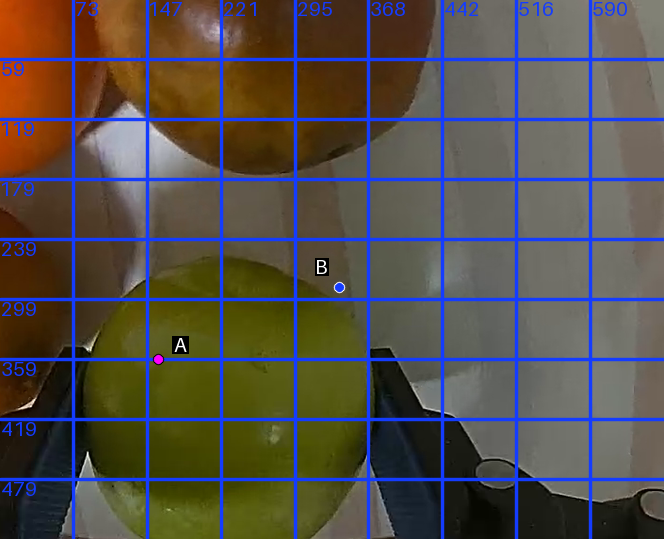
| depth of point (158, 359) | 8.9cm |
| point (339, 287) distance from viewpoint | 13.6cm |
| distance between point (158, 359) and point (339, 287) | 5.6cm |
